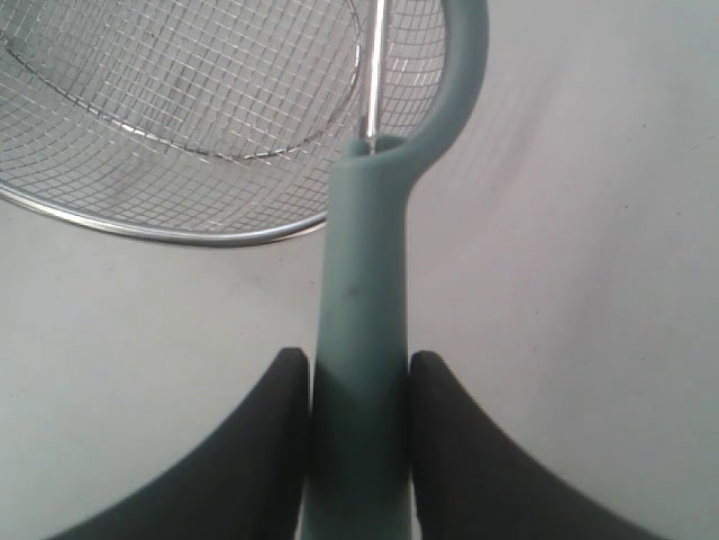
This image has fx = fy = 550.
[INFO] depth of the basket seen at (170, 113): 0.282 m.
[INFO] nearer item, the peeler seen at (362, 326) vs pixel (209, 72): The peeler seen at (362, 326).
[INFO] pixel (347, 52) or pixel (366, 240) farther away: Pixel (347, 52).
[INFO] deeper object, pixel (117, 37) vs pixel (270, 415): Pixel (117, 37).
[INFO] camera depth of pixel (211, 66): 0.281 m.
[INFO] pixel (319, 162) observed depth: 0.274 m.
